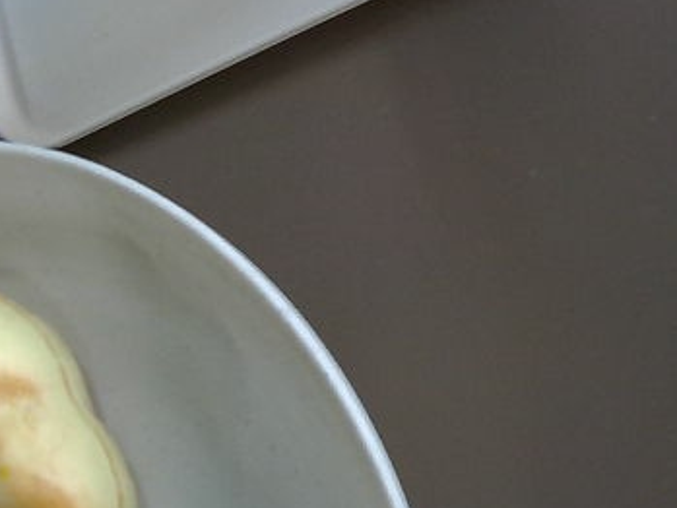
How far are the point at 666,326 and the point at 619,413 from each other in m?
0.031

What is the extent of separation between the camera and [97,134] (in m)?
0.369

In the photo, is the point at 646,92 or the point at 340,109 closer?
the point at 646,92

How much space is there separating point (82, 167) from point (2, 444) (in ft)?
0.180

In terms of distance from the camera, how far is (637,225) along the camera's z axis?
27.9 centimetres

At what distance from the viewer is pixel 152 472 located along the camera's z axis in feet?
0.623

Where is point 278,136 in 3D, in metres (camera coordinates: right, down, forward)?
(-0.022, -0.044, 0.333)

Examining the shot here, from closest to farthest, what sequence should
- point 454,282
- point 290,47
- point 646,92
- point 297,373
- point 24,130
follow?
point 297,373
point 646,92
point 454,282
point 290,47
point 24,130

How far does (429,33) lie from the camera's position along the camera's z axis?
308mm

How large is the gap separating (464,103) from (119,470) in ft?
0.569

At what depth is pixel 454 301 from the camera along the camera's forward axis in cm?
30.5

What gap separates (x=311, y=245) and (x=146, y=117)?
0.296 ft

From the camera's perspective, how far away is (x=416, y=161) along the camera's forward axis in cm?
31.0

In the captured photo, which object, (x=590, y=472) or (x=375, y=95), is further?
(x=375, y=95)

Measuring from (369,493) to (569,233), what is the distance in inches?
5.96

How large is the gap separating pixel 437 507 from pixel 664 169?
135mm

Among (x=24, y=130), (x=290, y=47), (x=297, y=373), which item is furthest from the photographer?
(x=24, y=130)

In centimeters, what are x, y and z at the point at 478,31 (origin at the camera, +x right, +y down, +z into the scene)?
(4.7, -7.5, 30.0)

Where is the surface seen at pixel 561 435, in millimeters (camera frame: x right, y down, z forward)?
(72, 58, 290)

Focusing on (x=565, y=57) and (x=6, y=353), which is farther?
(x=565, y=57)

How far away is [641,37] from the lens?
10.93 inches

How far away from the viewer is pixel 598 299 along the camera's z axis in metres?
0.284

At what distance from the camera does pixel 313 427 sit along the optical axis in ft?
0.554
